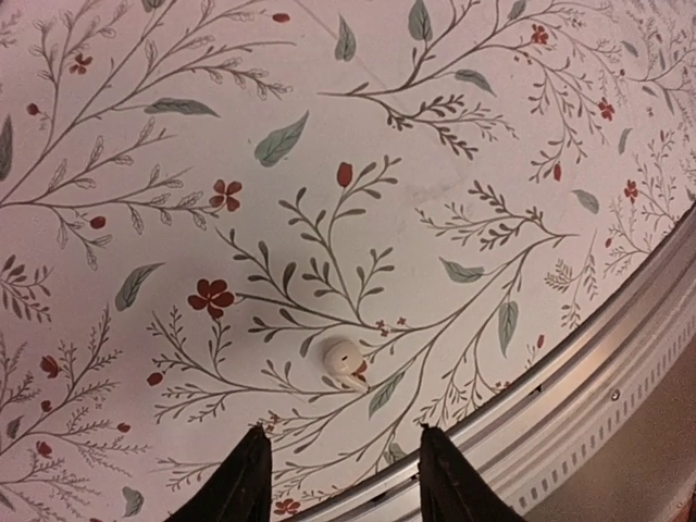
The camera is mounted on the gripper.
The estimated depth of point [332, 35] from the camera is 15.9 cm.
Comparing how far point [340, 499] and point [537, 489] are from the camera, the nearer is point [340, 499].
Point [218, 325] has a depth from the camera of 16.0 cm.
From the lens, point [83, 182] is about 13.9 cm away.
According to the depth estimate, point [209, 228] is 15.6 cm from the camera.
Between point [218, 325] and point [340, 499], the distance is 12.7 cm.
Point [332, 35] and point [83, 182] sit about 13.7 cm from each other.
